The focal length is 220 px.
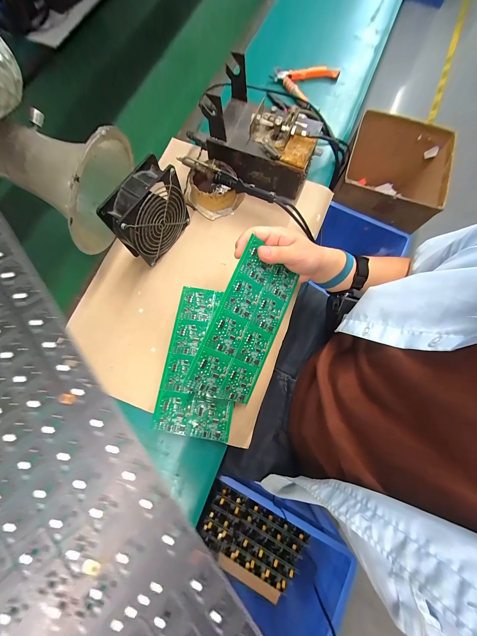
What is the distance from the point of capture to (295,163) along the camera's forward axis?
36.3 cm

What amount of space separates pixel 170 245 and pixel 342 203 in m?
0.86

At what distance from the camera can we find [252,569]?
0.72 m

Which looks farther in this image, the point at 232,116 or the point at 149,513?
the point at 232,116

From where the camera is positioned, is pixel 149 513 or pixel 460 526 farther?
pixel 460 526

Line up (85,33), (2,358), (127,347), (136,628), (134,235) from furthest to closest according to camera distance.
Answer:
(85,33) → (127,347) → (134,235) → (2,358) → (136,628)

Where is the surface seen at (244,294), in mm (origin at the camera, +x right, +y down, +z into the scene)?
(9, -33, 311)

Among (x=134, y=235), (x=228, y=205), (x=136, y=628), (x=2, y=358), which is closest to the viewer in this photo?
(x=136, y=628)

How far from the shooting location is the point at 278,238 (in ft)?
1.05

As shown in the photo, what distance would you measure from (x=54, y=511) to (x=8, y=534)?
23mm

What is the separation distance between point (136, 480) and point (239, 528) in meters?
0.86

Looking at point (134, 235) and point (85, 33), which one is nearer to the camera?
point (134, 235)

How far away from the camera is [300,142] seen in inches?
14.48

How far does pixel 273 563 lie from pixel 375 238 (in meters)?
1.26

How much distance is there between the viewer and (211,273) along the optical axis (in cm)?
39.9

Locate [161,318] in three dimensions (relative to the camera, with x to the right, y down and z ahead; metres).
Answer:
(-0.134, 0.000, 0.386)

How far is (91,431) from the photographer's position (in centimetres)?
13.8

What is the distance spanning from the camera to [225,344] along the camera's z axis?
0.30 metres

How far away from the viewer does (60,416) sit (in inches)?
5.47

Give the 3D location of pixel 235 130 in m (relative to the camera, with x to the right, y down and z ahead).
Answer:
(-0.004, -0.332, 0.392)

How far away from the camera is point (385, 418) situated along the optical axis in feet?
0.81

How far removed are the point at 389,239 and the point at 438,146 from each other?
17.85 inches

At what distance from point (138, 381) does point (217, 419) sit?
0.14 meters
